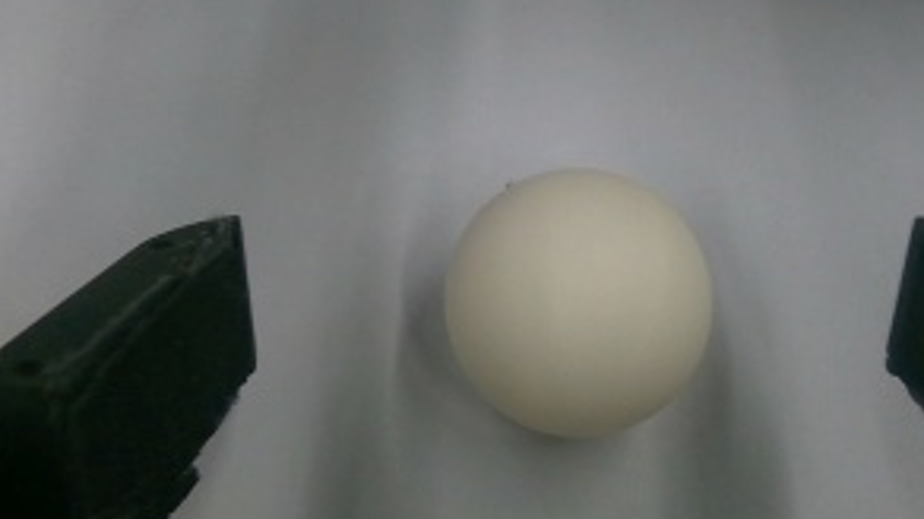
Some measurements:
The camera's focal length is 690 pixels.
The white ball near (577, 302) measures 3.8 centimeters across.
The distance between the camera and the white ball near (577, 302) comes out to 9.1 centimeters.
